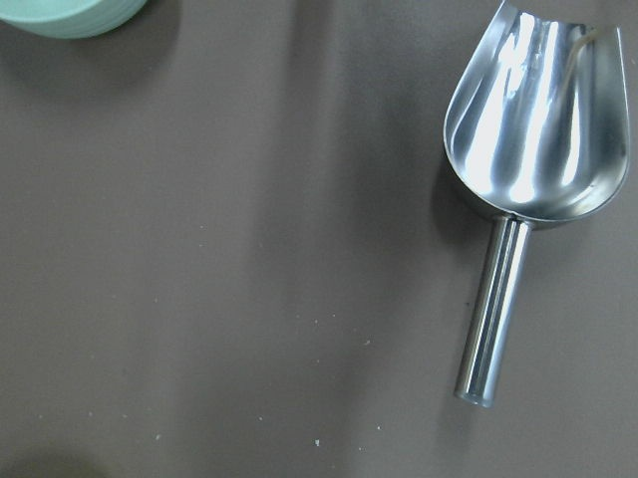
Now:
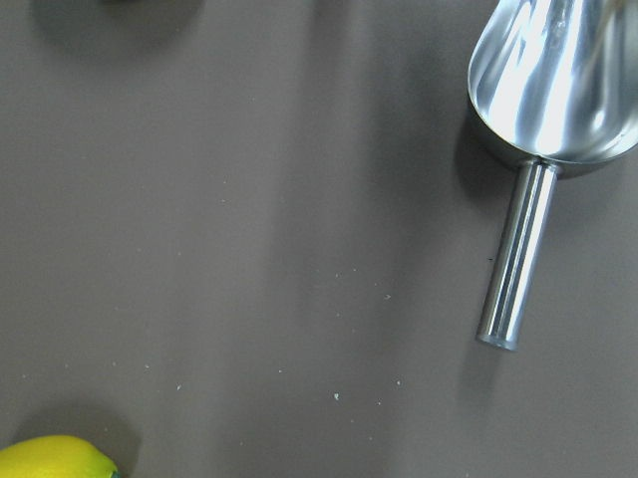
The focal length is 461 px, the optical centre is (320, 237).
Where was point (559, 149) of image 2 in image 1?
[532, 198]
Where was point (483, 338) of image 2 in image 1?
[461, 395]
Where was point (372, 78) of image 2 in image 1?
[349, 121]
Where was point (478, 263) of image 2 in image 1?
[455, 308]
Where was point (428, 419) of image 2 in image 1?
[408, 464]
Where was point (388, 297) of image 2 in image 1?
[367, 342]
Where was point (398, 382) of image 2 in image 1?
[378, 428]
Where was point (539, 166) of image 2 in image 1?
[514, 222]
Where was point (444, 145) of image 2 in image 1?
[420, 190]
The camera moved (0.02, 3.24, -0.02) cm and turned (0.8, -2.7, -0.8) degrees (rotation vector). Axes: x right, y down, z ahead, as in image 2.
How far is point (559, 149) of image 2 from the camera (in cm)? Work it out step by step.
Match in image 1: (532, 198)
Lens distortion: small
With the camera's turn undone = (532, 198) rotated by (-0.8, 2.7, 0.8) degrees = (559, 207)
Shift in y = 207 - 149 = 58 px
Pixels from centre = 207 - 237 = -30 px
Depth = (focal length · move down - pixels from centre · move ahead) / shift = (461 · 3.24 - (-30) · (-0.02)) / 58 = (1493.64 - 0.6) / 58 = 1493.04 / 58 = 25.7 cm
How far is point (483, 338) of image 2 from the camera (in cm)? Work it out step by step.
Match in image 1: (461, 395)
Lens distortion: small
With the camera's turn undone = (461, 395) rotated by (-0.8, 2.7, 0.8) degrees = (484, 407)
Shift in y = 407 - 338 = 69 px
Pixels from centre = 407 - 237 = 170 px
Depth = (focal length · move down - pixels from centre · move ahead) / shift = (461 · 3.24 - 170 · (-0.02)) / 69 = (1493.64 - (-3.4)) / 69 = 1497.04 / 69 = 21.7 cm
